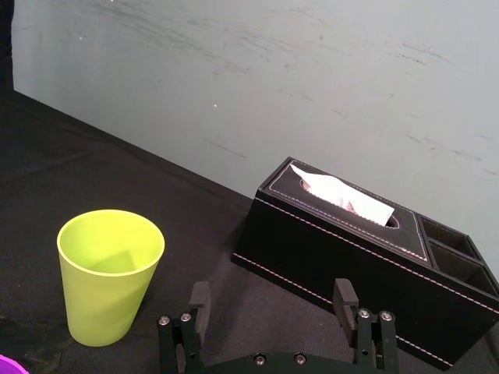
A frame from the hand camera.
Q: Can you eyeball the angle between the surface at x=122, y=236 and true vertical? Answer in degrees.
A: about 7°
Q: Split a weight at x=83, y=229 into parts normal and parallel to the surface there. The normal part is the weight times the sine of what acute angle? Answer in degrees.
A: about 8°
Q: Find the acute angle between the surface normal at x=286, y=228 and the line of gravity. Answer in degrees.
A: about 90°
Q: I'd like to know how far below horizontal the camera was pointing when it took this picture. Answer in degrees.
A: about 26°
